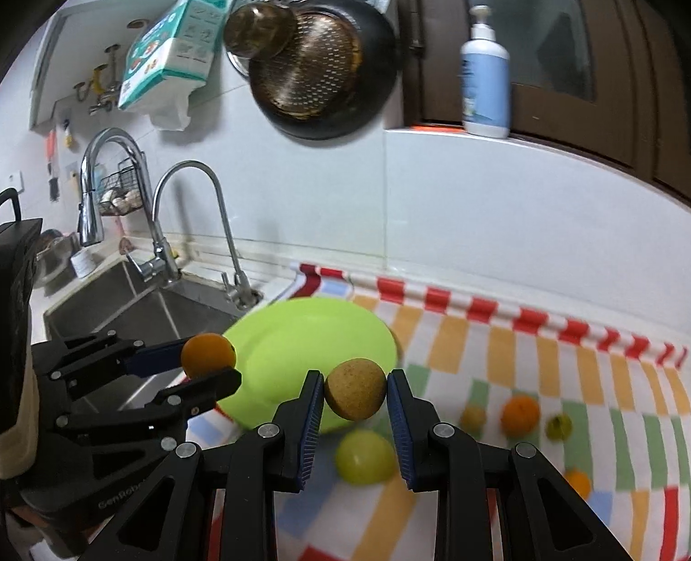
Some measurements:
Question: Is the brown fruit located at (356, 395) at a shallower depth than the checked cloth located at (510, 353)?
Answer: yes

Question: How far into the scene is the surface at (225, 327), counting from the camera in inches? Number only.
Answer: 16.7

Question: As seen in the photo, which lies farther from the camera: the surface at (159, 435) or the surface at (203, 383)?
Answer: surface at (203, 383)

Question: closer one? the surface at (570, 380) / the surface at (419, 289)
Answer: surface at (570, 380)

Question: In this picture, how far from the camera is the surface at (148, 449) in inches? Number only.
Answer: 2.8

